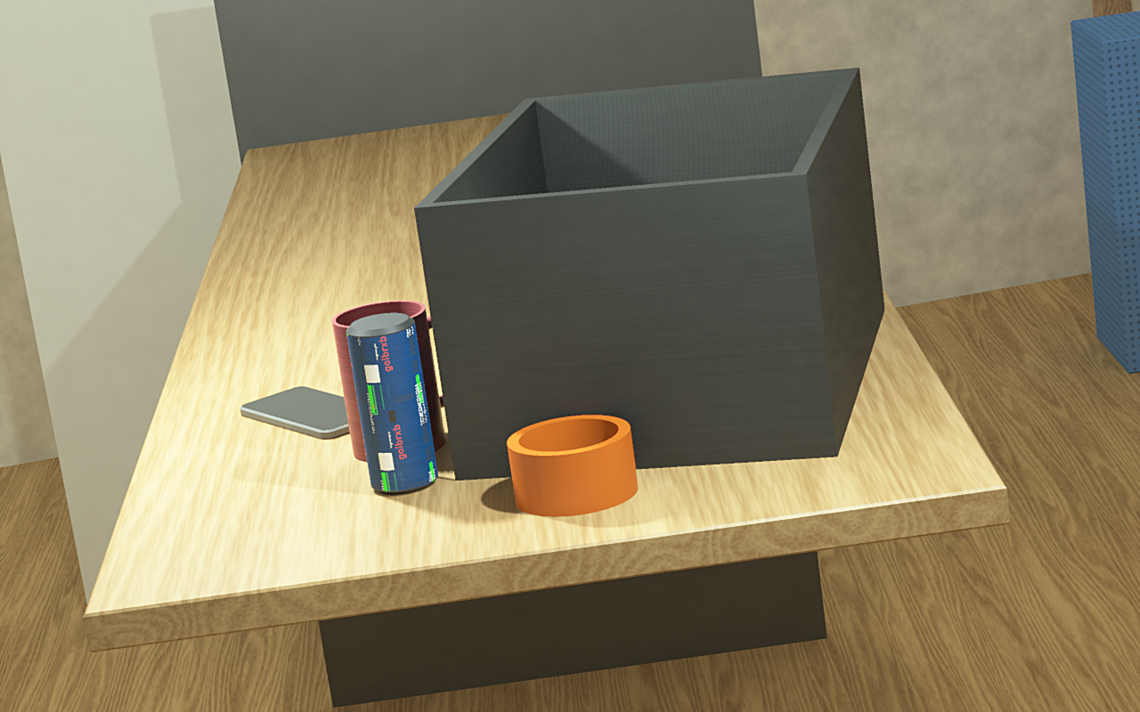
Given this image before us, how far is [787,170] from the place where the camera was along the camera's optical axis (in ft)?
8.02

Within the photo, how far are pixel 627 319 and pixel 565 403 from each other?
8.5cm

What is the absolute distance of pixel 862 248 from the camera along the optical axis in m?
2.35

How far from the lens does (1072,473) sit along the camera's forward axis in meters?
4.34

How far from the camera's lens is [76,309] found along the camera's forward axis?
4.08 meters

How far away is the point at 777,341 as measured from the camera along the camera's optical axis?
6.837 feet

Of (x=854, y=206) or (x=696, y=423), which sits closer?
(x=696, y=423)

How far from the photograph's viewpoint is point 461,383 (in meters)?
2.14

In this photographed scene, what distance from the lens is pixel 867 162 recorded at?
95.59 inches

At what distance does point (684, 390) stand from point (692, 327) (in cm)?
5.0

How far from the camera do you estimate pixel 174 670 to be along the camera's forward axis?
404.1cm

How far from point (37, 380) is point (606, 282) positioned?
3.19 meters

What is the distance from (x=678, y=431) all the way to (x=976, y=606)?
1.84 meters

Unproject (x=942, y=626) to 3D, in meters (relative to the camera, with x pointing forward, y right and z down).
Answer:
(3.817, 0.511, 0.371)

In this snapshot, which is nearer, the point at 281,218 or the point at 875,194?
the point at 281,218

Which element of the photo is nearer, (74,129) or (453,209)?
(453,209)

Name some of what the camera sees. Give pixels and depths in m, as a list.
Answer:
- phone [302,412]: 2.379 m

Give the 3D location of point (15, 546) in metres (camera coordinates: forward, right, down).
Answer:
(4.690, -0.935, 0.322)
